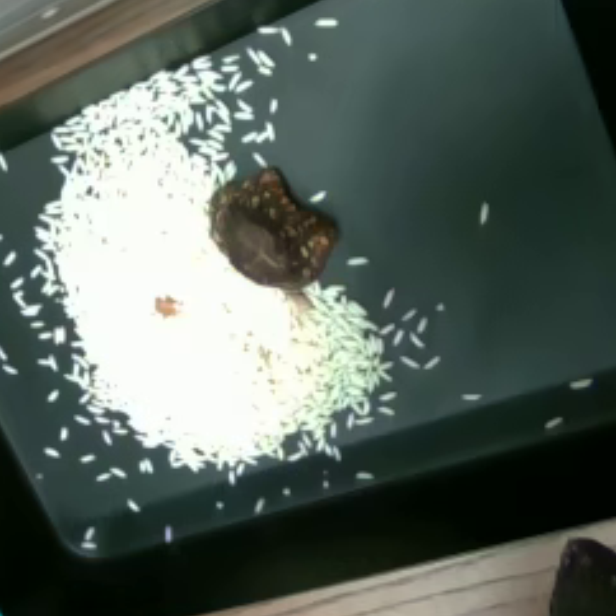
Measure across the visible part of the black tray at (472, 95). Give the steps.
Physical span: about 19.1 cm
Edge pixels: (183, 20), (367, 573)
Span in the image = sqrt((367 - 183)^2 + (573 - 20)^2) = 583 px
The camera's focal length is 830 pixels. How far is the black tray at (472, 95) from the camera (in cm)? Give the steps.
Distance from the camera = focal length * physical span / span in the image = 830 * 19.1 / 583 = 27.2 cm
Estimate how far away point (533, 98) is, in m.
0.26
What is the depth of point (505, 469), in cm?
28.8
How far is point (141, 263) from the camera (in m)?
0.30
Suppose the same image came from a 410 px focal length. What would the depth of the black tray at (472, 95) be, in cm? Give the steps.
Distance from the camera = focal length * physical span / span in the image = 410 * 19.1 / 583 = 13.4 cm
